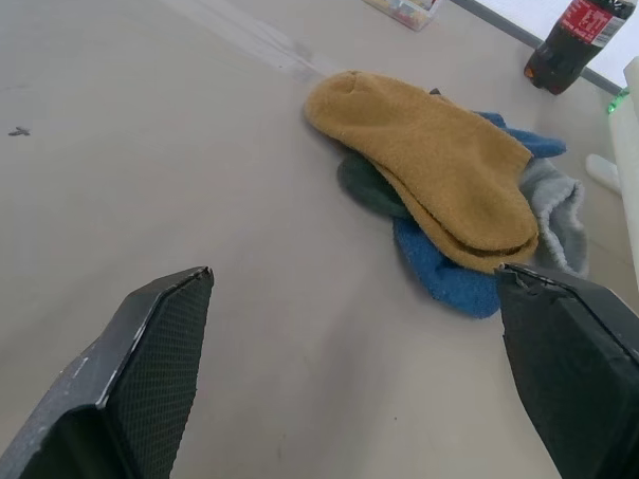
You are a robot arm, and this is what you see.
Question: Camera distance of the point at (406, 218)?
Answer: 0.254 m.

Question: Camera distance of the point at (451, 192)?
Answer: 0.246 m.

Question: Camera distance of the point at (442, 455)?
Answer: 0.172 m.

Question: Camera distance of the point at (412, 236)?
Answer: 0.240 m.

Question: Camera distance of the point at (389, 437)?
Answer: 0.170 m.

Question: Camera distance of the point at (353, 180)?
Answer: 0.268 m.

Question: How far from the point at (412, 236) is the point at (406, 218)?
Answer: 0.017 m.

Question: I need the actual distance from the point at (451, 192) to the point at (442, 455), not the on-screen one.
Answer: 0.141 m.

